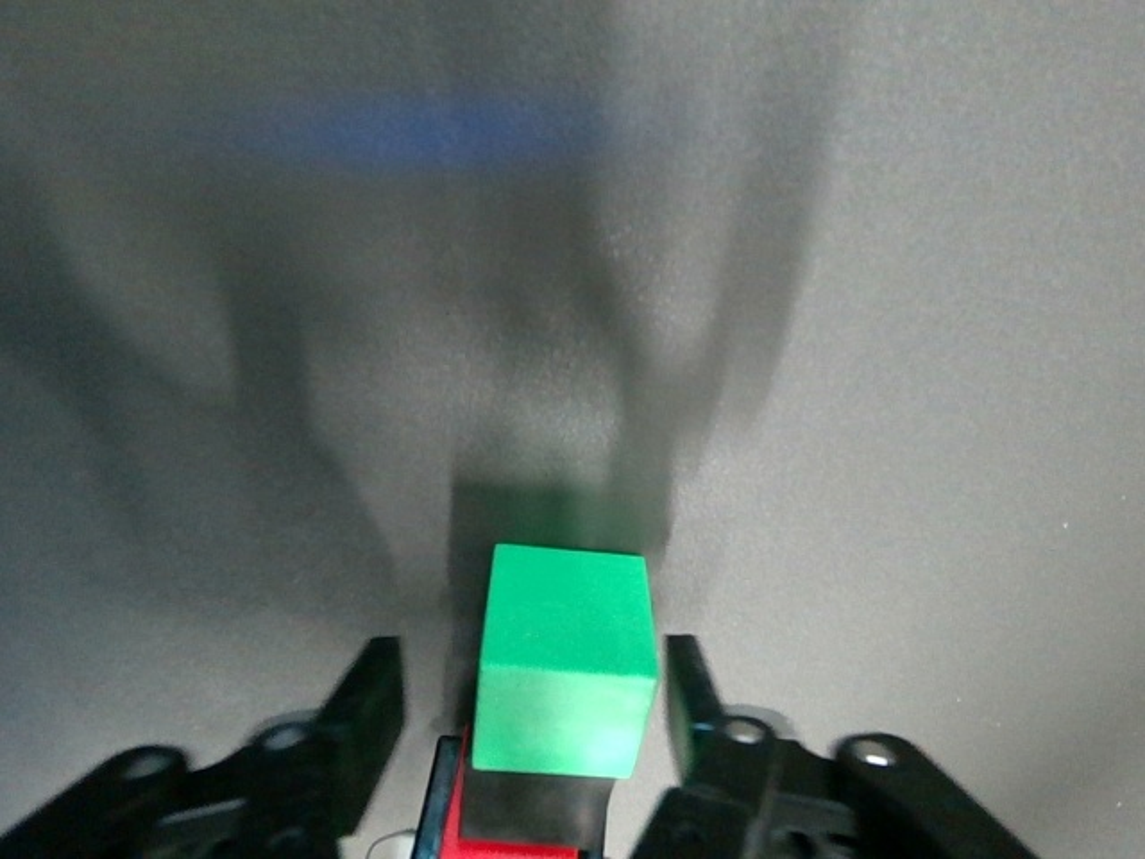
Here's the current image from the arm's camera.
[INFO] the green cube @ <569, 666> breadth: 3 cm.
